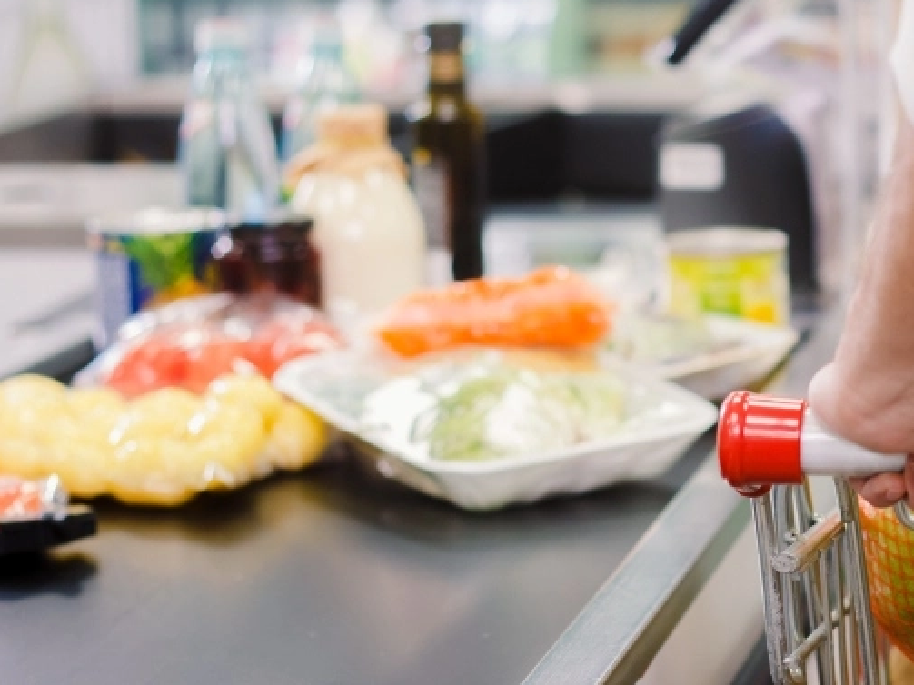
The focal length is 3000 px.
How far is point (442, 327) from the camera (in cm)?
165.2
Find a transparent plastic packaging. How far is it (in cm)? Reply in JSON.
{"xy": [80, 438], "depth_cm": 154.8}
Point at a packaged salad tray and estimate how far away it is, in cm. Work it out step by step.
Pixel: (500, 420)
Endpoints: (275, 380), (702, 433)
Size in pixels = √((702 − 275)² + (433 − 380)²) = 430 px
Real size ≈ 22.6 cm
Depth = focal length × real size / size in pixels = 3000 × 22.6 / 430 = 157.7 cm
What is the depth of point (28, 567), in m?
1.468
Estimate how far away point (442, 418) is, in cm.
155.7
